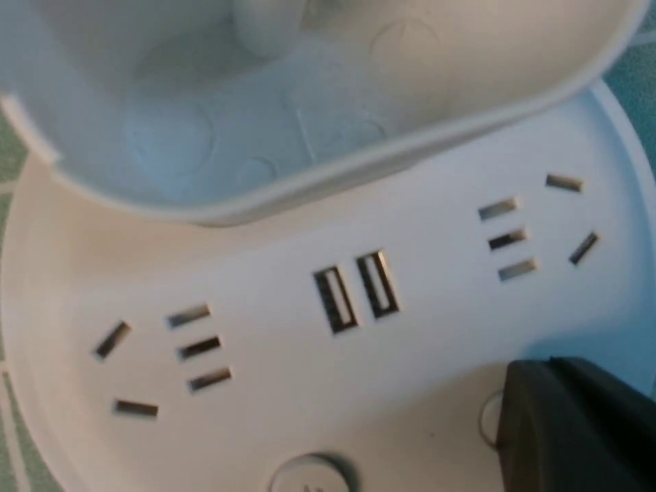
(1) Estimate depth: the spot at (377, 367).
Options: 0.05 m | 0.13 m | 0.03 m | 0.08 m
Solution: 0.13 m
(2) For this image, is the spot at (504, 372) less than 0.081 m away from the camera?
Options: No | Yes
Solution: No
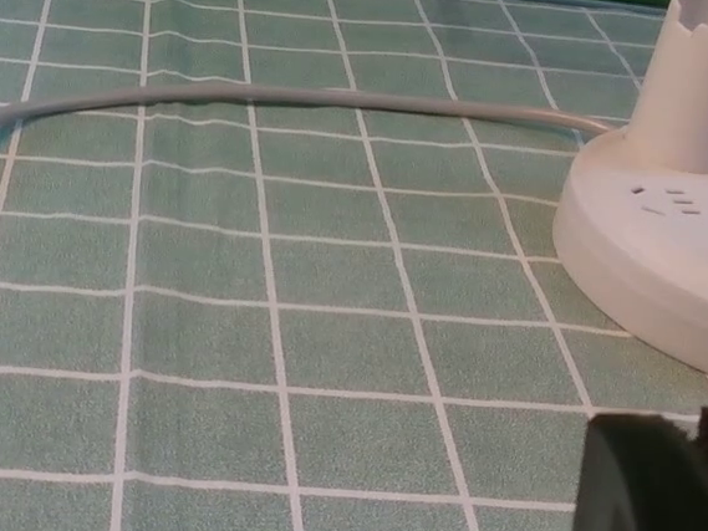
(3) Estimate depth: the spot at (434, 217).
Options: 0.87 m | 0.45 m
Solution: 0.45 m
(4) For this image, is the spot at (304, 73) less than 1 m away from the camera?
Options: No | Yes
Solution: Yes
